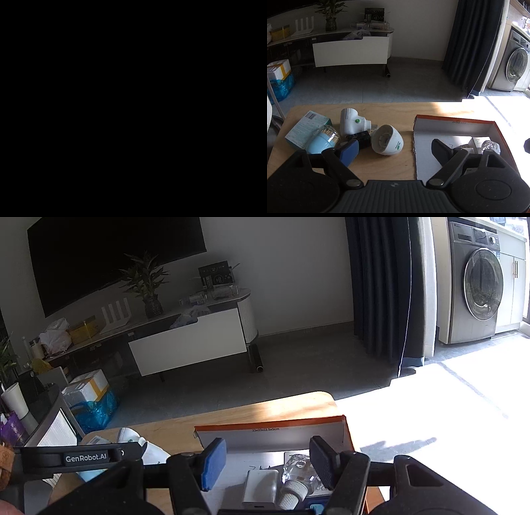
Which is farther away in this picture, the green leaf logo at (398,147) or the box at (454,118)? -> the box
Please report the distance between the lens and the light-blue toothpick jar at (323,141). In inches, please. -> approx. 8.6in
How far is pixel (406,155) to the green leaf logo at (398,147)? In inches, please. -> approx. 1.5in
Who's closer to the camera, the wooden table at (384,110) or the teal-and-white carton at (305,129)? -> the teal-and-white carton
